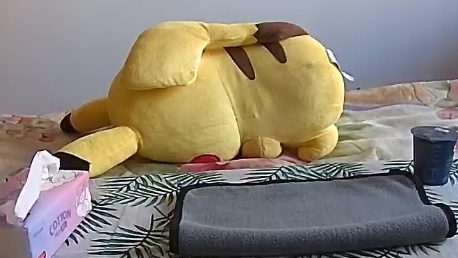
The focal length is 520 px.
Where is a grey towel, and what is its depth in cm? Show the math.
Position in the image: (310, 217)
Edge pixels: (170, 227), (446, 207)
Size in pixels = √((446 − 170)² + (227 − 207)²) = 277 px
Actual size ≈ 28.1 cm
Depth = focal length × actual size ÷ size in pixels = 520 × 28.1 ÷ 277 = 52.8 cm
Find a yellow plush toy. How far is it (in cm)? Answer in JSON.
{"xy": [226, 102], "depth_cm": 78.2}
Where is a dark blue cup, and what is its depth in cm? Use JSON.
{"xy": [433, 156], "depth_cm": 63.4}
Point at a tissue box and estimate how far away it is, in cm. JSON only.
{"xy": [28, 224], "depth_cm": 43.5}
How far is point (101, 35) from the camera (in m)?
1.678
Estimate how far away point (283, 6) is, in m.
1.715
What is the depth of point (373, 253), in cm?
48.6
